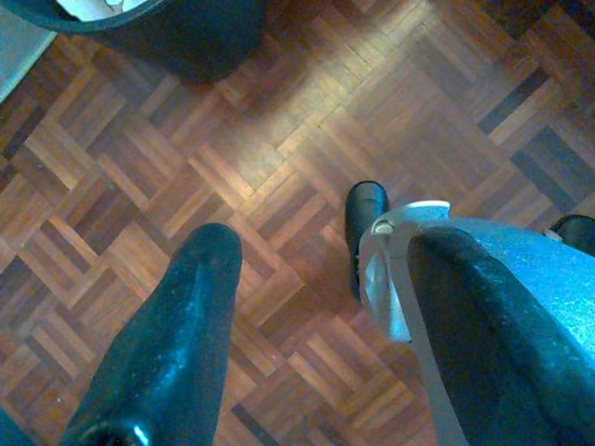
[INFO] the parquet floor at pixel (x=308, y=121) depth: 61.7cm
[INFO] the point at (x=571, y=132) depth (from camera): 57.8cm
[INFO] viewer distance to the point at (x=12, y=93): 66.8cm
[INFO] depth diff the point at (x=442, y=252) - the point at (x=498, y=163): -50.7cm
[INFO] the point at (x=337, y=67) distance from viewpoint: 60.4cm
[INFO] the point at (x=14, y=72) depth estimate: 62.9cm
